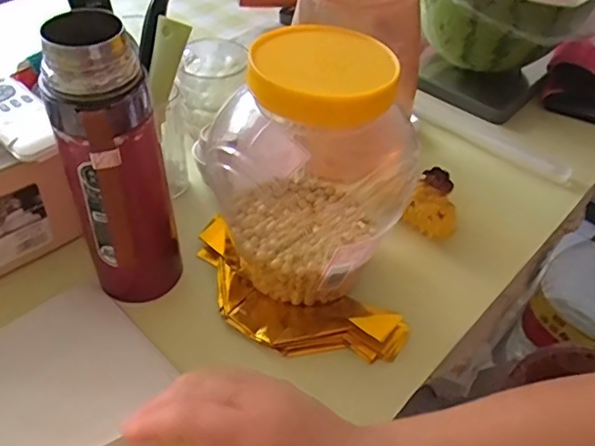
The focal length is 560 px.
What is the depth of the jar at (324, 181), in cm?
41.6
